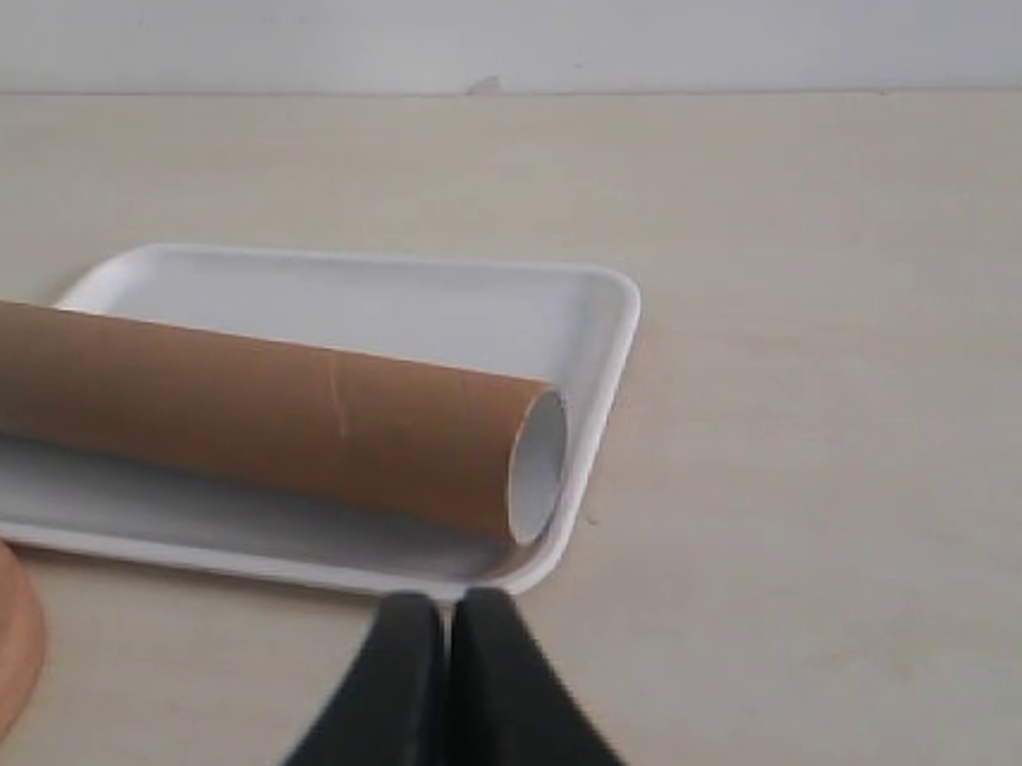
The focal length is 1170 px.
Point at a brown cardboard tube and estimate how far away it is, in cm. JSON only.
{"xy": [440, 445], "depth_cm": 35.7}
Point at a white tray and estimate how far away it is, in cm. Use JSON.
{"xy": [545, 320], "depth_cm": 49.5}
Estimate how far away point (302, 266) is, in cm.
55.5
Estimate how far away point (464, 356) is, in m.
0.482
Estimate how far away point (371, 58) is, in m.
0.724
